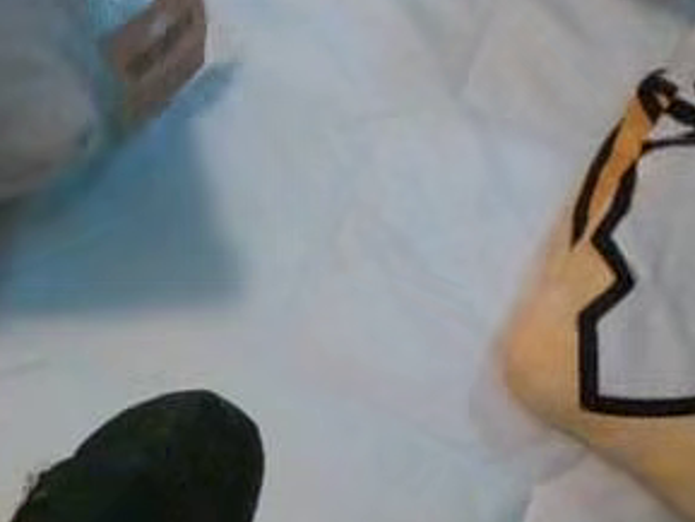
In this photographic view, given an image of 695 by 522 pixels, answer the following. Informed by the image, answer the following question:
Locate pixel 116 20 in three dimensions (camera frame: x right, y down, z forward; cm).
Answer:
(-6.7, -7.0, 31.9)

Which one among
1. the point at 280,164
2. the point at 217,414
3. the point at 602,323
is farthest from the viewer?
the point at 280,164

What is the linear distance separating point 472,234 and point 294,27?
11.0 cm

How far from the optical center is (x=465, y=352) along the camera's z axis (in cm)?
31.3

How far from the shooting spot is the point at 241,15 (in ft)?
1.270

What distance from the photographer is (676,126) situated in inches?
12.57

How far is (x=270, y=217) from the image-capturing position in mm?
343

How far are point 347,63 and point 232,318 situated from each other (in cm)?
10.5

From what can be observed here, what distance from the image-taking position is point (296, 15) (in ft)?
1.259

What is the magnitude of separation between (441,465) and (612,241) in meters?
0.088

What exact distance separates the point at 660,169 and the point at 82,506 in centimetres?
26.8

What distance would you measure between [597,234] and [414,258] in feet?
0.197

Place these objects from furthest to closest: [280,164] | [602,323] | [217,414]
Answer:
[280,164], [602,323], [217,414]

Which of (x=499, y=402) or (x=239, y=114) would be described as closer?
(x=499, y=402)

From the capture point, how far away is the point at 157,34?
0.333 m

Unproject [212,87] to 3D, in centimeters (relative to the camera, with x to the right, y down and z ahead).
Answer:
(-4.6, -6.0, 37.2)

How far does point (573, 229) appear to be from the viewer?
1.021 feet

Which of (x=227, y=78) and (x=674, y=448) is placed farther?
(x=227, y=78)

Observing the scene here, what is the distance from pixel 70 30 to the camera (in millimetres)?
270

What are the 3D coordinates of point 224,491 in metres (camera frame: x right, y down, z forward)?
(-0.011, 0.022, 0.094)

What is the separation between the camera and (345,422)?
1.019 feet

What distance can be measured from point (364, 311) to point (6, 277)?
0.387ft
